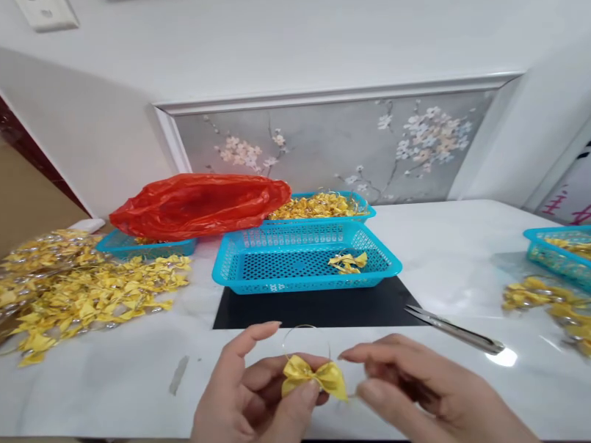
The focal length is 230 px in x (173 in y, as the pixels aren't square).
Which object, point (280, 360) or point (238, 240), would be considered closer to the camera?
point (280, 360)

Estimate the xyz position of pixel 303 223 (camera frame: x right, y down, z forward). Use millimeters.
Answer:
(16, 8, 522)

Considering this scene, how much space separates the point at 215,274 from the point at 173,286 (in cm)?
10.8

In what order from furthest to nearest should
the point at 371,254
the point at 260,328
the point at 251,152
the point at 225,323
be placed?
the point at 251,152 → the point at 371,254 → the point at 225,323 → the point at 260,328

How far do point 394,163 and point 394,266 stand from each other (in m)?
0.431

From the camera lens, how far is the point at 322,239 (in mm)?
511

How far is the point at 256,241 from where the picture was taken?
0.497 meters

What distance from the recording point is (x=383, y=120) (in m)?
0.597

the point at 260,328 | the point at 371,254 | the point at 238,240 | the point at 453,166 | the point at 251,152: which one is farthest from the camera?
the point at 453,166

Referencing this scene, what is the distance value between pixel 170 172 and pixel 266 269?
446 mm

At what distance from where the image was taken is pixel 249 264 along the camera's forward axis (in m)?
0.441

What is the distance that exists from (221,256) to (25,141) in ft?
2.081

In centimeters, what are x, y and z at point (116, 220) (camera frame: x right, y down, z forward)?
(-36.1, -0.3, 42.8)

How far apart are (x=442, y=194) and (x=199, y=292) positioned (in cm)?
72.9

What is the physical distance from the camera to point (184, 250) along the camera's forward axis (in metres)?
0.466

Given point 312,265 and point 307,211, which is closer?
point 312,265

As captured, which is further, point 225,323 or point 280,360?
point 225,323

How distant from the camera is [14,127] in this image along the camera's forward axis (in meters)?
0.484

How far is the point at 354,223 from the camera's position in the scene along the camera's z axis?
1.682 ft

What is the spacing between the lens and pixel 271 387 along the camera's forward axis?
162 mm

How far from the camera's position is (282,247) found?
49.8 cm

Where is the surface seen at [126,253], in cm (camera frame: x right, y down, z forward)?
(-36.1, 9.1, 45.1)

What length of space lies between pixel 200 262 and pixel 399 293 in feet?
1.193
